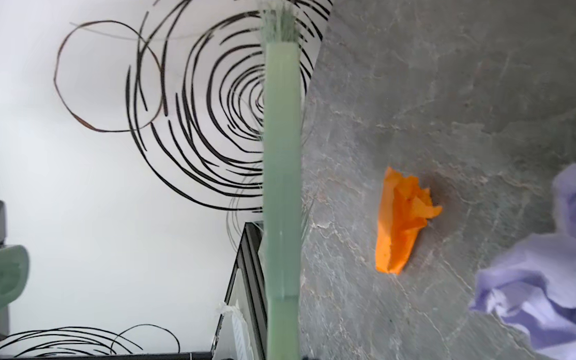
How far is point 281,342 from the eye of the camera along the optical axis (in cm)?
8.5

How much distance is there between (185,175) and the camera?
1.553 ft

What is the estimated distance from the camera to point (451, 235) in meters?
0.179

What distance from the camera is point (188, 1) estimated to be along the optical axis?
0.379 meters

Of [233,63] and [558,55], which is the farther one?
[233,63]

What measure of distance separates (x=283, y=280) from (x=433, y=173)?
0.138m

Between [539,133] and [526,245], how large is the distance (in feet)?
0.171

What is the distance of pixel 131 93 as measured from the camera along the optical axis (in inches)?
16.09

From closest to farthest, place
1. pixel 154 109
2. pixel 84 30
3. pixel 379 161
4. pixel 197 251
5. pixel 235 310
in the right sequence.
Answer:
pixel 379 161, pixel 84 30, pixel 154 109, pixel 235 310, pixel 197 251

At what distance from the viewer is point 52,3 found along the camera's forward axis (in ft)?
1.147

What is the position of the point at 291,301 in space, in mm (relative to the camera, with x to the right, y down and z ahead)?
(1, 30, 90)

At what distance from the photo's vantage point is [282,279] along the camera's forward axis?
89mm

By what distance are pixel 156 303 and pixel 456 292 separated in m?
0.515

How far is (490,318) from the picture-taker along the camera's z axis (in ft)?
0.504

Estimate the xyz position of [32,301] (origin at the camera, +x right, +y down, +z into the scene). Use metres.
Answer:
(-0.381, 0.170, 0.510)

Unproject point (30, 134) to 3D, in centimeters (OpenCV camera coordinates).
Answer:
(-30.2, -5.0, 40.1)

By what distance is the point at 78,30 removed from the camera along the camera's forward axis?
0.366 metres

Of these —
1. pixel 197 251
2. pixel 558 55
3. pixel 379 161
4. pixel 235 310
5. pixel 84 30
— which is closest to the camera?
pixel 558 55

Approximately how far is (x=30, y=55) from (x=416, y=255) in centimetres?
42.0

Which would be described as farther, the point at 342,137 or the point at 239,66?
the point at 239,66

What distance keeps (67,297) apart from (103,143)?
0.826 ft

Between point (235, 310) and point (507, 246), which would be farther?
point (235, 310)

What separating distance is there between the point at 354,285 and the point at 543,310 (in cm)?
14.0
